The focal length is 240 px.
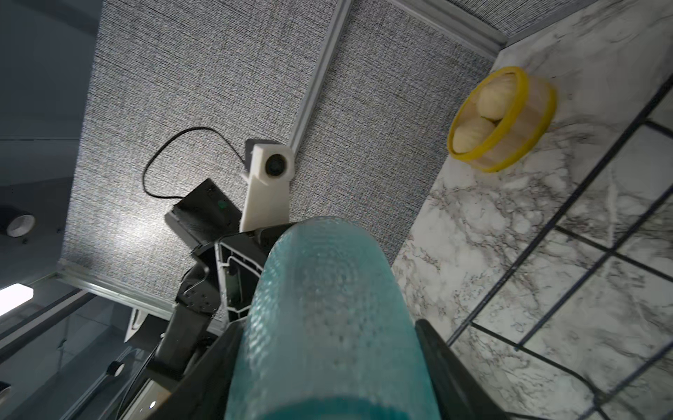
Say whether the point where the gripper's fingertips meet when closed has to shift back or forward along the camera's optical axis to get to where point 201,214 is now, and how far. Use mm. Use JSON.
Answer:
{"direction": "forward", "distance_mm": 161}

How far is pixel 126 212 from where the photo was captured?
69.9 cm

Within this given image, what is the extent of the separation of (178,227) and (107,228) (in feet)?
2.16

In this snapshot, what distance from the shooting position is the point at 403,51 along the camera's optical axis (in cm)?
62.0

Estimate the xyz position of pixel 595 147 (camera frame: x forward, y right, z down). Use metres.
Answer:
(0.288, 0.330, -0.062)

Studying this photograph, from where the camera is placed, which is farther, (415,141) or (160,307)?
(160,307)

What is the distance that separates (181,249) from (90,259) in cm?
28.6

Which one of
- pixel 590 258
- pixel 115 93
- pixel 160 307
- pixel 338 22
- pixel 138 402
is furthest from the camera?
pixel 160 307

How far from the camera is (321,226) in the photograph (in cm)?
12.0

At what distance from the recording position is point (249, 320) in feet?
0.30

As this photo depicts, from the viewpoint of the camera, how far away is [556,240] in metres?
0.29

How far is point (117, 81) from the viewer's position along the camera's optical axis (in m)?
0.62

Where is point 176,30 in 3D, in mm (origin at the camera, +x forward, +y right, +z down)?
(597, -381, -407)

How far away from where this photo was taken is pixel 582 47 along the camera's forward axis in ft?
1.17

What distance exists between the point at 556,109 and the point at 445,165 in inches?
9.84

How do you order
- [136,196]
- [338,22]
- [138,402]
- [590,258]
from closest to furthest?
[590,258] → [138,402] → [338,22] → [136,196]

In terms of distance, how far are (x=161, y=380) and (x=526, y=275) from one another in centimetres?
50.7

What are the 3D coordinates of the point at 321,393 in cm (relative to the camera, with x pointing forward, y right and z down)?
(6.4, -0.1, 4.9)

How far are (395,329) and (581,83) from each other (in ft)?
1.54

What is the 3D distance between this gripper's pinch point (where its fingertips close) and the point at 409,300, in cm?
50.6

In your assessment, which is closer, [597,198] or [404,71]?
[597,198]

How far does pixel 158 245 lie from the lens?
0.72 metres

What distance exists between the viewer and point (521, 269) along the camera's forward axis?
0.32m

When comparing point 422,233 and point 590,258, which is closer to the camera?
point 590,258

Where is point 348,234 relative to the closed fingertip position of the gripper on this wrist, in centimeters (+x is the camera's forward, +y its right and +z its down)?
(2.1, 1.2, -3.5)

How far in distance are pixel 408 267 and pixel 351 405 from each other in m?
0.57

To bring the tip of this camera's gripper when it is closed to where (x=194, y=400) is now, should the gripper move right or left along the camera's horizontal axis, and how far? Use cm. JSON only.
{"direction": "left", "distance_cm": 3.5}
